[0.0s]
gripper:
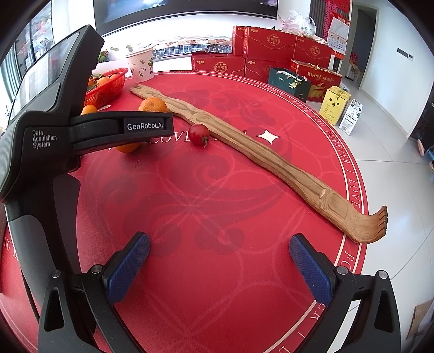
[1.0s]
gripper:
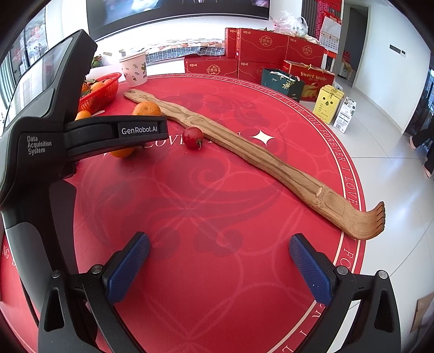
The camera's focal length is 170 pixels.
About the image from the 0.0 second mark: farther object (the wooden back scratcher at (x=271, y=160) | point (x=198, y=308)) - the wooden back scratcher at (x=271, y=160)
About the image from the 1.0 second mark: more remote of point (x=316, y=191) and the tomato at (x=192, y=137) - the tomato at (x=192, y=137)
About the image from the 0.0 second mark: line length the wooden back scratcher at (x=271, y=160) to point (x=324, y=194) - 2.2 inches
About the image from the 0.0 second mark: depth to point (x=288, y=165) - 5.6 inches
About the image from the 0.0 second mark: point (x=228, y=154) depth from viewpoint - 6.3 inches
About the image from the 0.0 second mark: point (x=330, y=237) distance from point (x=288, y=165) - 2.9 inches
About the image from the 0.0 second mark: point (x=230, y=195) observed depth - 5.3 inches
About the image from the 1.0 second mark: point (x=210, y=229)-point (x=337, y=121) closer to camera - point (x=210, y=229)
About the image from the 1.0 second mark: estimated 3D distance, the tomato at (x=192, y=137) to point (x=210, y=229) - 3.5 inches
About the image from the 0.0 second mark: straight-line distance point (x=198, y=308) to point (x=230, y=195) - 3.5 inches
